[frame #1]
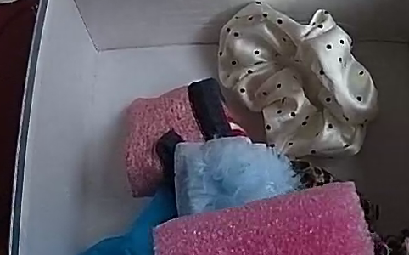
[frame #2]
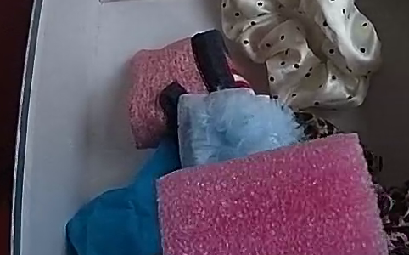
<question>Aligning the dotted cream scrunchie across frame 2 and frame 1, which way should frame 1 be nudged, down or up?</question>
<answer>up</answer>
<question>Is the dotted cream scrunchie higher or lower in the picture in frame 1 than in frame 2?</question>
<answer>lower</answer>
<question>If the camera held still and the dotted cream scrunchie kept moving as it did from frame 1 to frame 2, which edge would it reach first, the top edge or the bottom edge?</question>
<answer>the top edge</answer>
